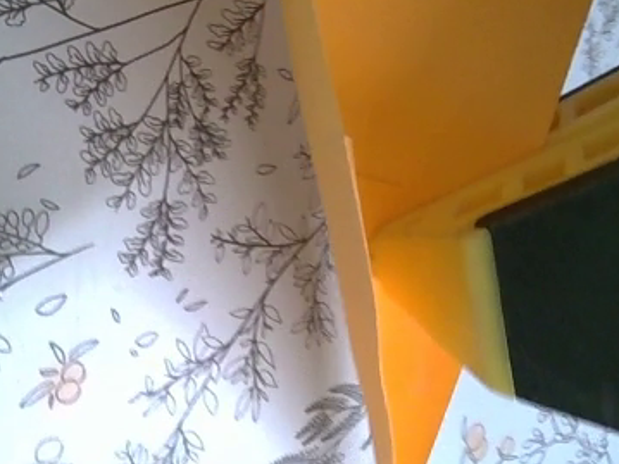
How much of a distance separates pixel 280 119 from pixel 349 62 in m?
0.03

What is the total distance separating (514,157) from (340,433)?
94 mm

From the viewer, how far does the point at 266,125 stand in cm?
16.5

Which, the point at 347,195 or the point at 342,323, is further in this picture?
the point at 342,323

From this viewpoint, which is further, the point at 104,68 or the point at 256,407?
the point at 256,407

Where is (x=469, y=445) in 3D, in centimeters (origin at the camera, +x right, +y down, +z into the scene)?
(5.3, 7.2, 22.8)

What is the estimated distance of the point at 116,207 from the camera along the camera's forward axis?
140 millimetres

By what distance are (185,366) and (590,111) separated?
0.10 metres

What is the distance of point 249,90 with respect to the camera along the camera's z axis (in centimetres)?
16.1

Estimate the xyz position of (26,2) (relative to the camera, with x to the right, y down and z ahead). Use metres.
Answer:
(-0.054, -0.044, 0.126)

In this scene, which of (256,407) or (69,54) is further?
(256,407)

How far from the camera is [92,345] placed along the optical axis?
0.14 m

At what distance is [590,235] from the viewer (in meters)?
0.10

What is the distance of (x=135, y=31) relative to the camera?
141 mm

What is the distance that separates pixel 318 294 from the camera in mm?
179

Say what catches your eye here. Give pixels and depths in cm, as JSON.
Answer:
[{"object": "paper", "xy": [445, 30], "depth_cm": 14.0}]

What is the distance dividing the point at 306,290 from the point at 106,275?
56 mm

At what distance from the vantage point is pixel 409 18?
0.458 feet
